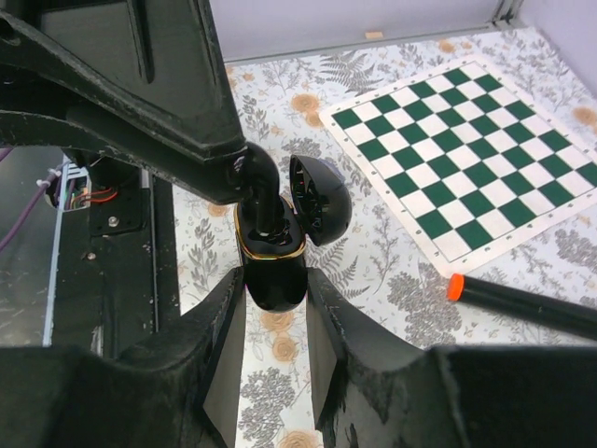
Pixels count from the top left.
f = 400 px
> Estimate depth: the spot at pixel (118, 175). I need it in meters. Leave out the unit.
0.550
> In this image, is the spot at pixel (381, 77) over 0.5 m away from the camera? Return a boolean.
True
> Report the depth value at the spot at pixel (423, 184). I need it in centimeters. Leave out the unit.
58.9
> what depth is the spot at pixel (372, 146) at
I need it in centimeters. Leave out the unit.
62.6
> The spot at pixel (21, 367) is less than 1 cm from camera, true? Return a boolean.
False
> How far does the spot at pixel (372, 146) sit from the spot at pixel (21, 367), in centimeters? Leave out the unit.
62.3
